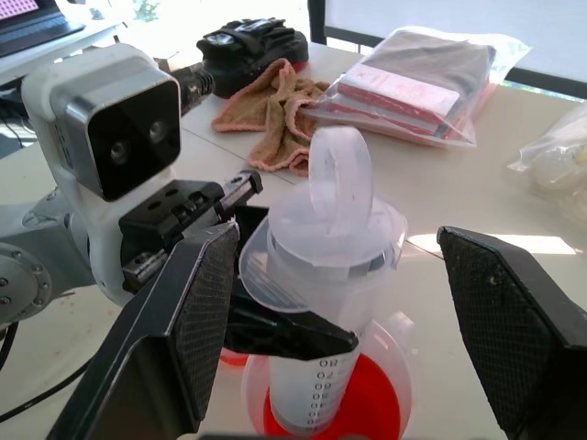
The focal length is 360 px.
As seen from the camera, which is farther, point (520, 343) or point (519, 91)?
point (519, 91)

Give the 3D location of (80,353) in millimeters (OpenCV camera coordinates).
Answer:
(-195, 125, 334)

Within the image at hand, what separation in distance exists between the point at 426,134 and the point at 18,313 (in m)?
0.47

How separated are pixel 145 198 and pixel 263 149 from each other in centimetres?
37.8

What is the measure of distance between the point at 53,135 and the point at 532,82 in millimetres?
928

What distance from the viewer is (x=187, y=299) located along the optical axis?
0.07m

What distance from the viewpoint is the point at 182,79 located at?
0.16 metres

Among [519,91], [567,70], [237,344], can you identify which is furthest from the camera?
[567,70]

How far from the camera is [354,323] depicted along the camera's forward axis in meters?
0.12

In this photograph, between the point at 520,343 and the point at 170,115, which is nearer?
the point at 520,343

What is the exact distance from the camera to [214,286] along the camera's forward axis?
3.24 inches

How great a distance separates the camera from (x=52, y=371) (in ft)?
1.06

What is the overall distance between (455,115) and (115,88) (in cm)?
46.4

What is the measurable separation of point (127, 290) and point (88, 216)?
36 mm

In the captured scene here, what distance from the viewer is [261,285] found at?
11.6cm

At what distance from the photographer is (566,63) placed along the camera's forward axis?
0.71 m

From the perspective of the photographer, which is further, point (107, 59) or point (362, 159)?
point (107, 59)

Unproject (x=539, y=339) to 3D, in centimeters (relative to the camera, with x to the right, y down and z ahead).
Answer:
(4.3, 2.0, 6.1)

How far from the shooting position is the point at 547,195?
0.42m

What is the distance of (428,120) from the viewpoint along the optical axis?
477 mm

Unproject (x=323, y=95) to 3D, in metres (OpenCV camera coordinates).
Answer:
(0.052, -0.191, 0.557)

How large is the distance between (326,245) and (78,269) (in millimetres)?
161

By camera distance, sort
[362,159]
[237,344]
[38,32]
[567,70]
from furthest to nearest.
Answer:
[38,32] > [567,70] > [237,344] > [362,159]
